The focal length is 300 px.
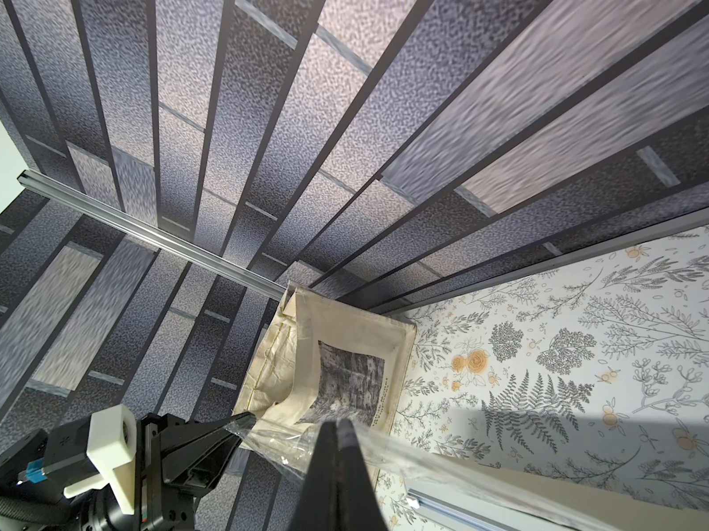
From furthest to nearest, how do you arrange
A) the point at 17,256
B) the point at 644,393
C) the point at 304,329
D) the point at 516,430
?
the point at 17,256 > the point at 304,329 > the point at 516,430 > the point at 644,393

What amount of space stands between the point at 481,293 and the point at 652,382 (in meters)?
0.267

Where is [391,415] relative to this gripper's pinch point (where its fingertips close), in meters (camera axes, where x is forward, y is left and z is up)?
(0.550, -0.084, -0.249)

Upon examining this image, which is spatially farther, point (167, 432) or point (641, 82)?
point (641, 82)

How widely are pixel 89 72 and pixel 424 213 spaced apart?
555 mm

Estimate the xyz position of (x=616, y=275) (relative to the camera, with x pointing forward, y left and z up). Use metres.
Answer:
(0.421, -0.343, -0.013)

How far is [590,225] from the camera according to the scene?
0.465m

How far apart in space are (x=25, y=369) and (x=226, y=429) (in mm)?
661

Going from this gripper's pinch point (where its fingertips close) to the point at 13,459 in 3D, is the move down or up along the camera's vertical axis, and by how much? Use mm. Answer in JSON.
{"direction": "down", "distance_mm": 98}

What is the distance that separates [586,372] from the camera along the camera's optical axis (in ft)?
1.315

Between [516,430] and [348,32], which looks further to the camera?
[516,430]

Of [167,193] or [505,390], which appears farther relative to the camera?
[167,193]

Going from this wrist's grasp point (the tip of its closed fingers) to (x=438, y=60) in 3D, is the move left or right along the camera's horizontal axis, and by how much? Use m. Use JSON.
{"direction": "right", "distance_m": 0.094}

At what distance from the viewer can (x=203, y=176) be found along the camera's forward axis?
557 mm

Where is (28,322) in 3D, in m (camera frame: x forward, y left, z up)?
(0.599, 0.720, -0.118)

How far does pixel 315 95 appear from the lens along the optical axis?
0.381 metres

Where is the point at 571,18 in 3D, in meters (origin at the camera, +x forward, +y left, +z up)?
(0.280, -0.190, 0.204)

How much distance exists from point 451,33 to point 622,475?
462mm

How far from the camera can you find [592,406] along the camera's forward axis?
14.98 inches

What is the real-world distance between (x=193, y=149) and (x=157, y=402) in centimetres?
57.3

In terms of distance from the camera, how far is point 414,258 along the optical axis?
635mm

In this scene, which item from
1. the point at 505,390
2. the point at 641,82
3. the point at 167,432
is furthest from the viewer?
the point at 505,390

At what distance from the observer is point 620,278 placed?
0.415 meters

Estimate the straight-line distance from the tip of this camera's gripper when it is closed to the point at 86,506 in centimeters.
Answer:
32.1

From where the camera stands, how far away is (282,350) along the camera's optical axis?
2.289 ft

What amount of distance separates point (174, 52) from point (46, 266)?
618 millimetres

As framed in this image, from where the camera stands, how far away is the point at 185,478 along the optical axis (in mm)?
248
